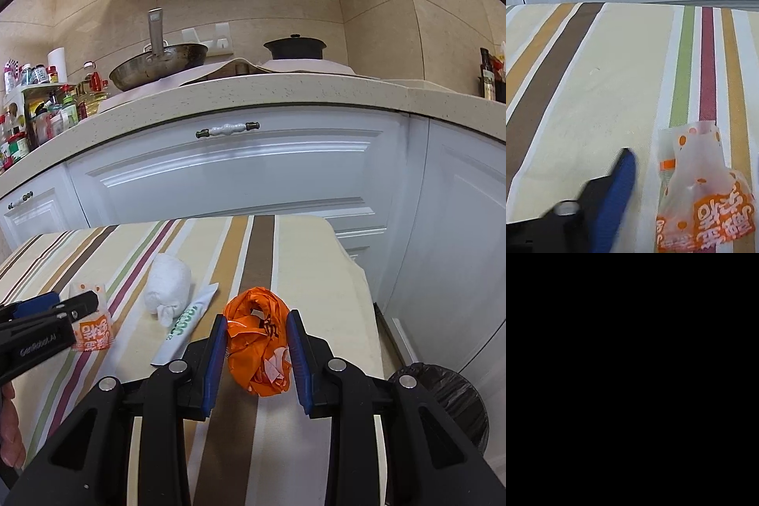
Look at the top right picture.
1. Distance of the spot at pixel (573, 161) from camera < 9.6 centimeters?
no
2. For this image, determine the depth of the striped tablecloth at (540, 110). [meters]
0.213 meters
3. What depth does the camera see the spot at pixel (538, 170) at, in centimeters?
17.9 centimeters
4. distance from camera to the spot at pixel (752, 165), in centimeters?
16.2 centimeters
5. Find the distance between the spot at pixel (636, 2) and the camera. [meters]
0.421 meters
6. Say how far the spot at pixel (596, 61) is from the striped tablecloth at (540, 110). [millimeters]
68 millimeters
